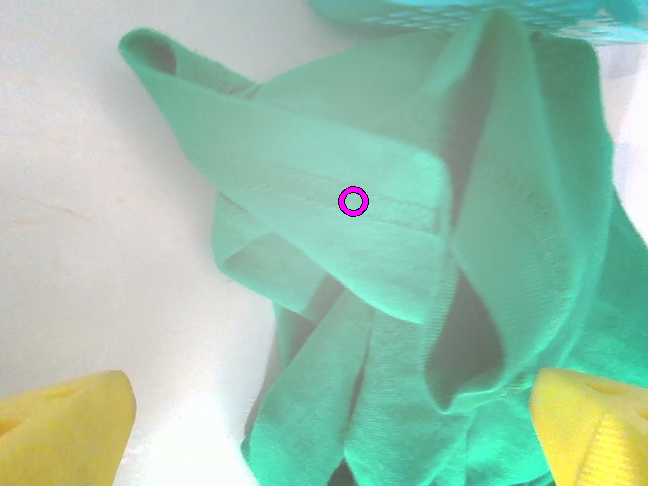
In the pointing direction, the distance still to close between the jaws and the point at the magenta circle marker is 2.4 cm.
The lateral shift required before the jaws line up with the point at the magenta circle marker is 0.6 cm right.
